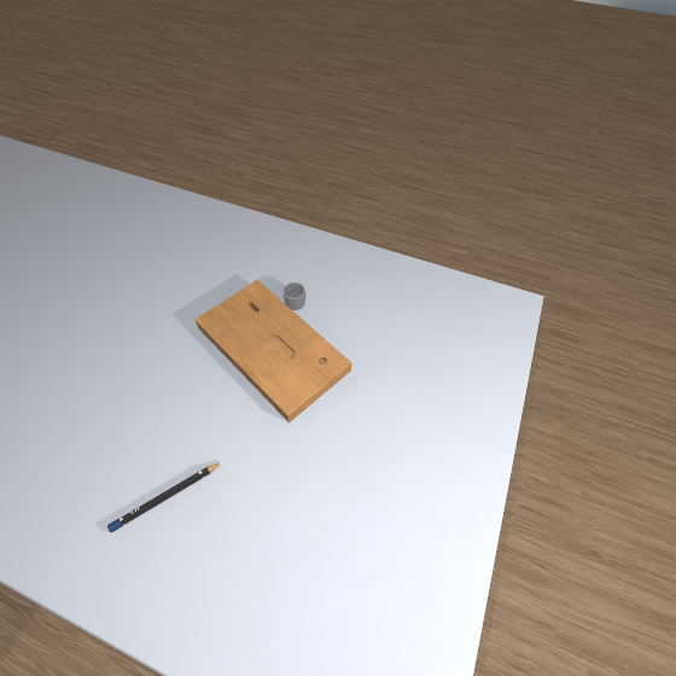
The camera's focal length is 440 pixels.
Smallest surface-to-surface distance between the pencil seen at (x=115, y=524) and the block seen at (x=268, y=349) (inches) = 3.5 inches
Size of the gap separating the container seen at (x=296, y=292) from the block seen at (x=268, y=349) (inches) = 0.3 inches
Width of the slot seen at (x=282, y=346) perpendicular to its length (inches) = 0.6 inches
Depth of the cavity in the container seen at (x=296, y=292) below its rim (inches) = 0.8 inches
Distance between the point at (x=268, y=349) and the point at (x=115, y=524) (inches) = 10.5 inches
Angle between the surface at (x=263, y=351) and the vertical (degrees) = 90 deg
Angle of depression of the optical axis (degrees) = 55 deg
